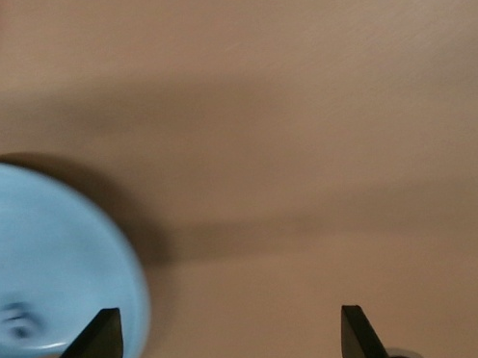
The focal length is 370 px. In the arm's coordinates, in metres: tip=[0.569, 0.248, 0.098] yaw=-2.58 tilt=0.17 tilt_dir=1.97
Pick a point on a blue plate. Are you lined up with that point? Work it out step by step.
Blue plate: pixel (39, 260)
Where the gripper would land: (243, 222)
Error right in the picture ≈ -0.146 m
Error up in the picture ≈ -0.026 m
Picture right, in the arm's axes = (cos(yaw), sin(yaw)) = (cos(-2.58), sin(-2.58)) = (-0.846, -0.533)
Picture up, in the arm's axes = (-sin(yaw), cos(yaw)) = (0.533, -0.846)
Move = error right · picture right + error up · picture up = -0.146 · (-0.846, -0.533) + (-0.026) · (0.533, -0.846) = (0.110, 0.100) m
Target = tip + move = (0.569, 0.248) + (0.110, 0.100) = (0.679, 0.348) m
Distance to move = √(0.110² + 0.100²) = 0.149 m
Lined up (within 0.02 m)? 0.149 ≥ 0.02, so no
